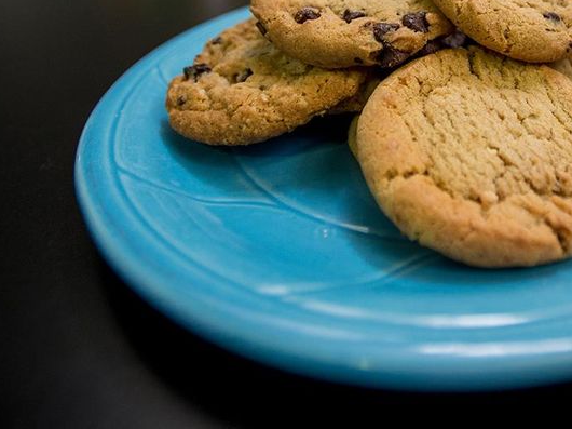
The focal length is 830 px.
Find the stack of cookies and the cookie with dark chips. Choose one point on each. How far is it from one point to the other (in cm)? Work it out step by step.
Stack of cookies: at (455, 77), depth ≈ 28.6 cm
Cookie with dark chips: at (349, 7), depth ≈ 29.8 cm
Gap in the image plane ≈ 4.6 cm
Depth gap = 29.8 - 28.6 = 1.2 cm
Total distance = sqrt(gap in the image plane^2 + depth gap^2) = sqrt(4.6^2 + 1.2^2) = 4.8 cm
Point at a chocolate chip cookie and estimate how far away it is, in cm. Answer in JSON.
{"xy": [489, 159], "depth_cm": 25.8}
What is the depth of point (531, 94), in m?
0.285
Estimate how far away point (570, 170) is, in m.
0.259
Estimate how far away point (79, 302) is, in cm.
23.5
